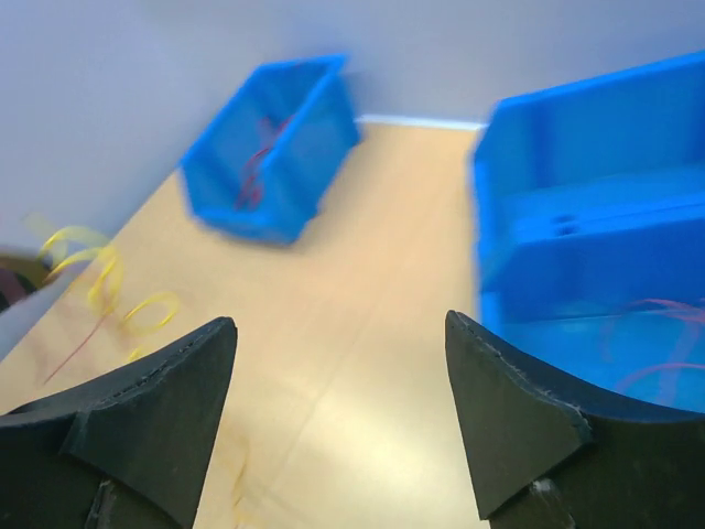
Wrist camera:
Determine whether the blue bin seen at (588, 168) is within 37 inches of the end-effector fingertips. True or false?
true
